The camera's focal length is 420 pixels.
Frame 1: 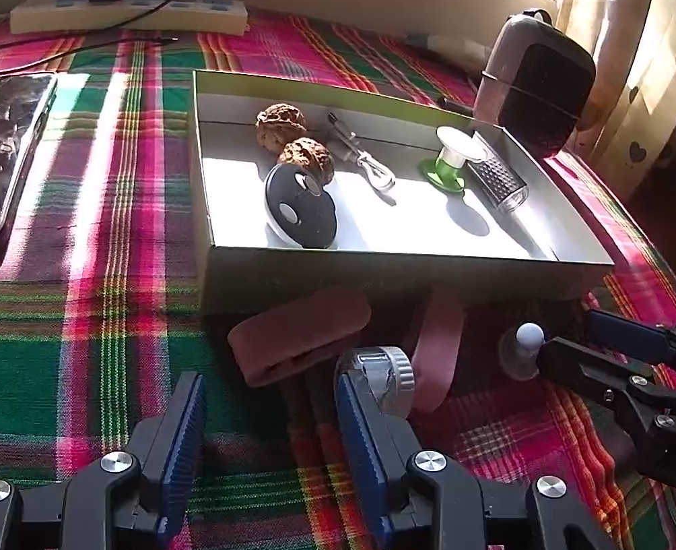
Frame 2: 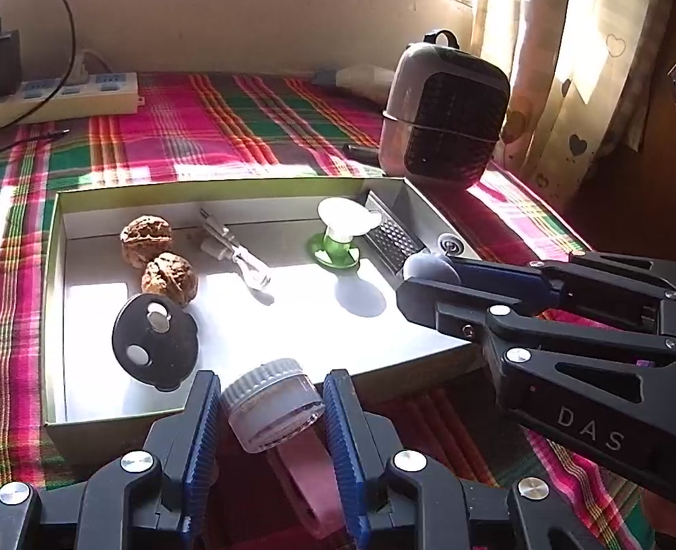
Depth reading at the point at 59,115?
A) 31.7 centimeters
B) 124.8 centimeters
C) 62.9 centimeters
A
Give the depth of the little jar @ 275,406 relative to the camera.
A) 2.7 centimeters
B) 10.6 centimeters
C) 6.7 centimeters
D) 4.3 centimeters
B
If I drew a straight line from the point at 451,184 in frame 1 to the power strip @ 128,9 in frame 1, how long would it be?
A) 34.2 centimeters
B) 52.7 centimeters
A
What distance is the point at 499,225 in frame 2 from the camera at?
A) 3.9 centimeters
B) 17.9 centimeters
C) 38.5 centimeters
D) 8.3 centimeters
C
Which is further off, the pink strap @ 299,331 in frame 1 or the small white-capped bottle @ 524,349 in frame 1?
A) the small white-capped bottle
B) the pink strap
A
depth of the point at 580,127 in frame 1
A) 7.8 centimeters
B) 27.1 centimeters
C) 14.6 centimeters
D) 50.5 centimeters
D
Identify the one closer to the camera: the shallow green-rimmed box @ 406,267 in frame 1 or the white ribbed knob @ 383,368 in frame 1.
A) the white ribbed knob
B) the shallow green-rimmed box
A
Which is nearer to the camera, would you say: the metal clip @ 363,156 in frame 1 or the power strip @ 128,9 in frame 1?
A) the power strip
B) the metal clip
B
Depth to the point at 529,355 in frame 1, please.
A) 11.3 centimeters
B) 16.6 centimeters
B
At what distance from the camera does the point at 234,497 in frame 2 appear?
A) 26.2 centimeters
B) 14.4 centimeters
B
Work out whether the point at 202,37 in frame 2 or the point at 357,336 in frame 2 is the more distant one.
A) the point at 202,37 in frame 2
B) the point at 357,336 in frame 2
A
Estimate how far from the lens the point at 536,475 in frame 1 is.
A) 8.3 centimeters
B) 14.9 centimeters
B
